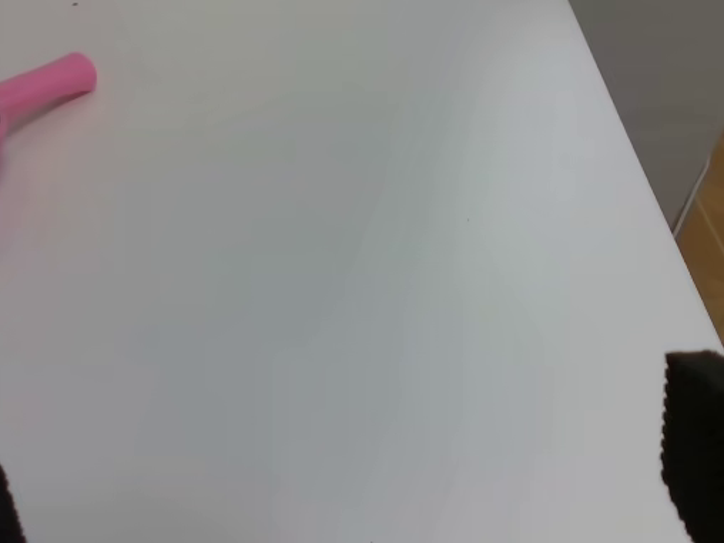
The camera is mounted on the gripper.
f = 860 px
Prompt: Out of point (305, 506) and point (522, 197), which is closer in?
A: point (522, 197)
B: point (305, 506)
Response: B

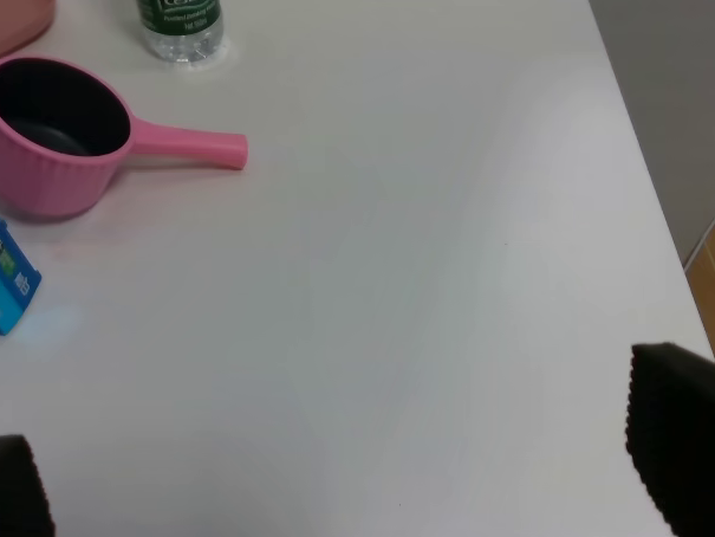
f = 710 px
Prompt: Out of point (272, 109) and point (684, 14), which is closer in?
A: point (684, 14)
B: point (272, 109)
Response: B

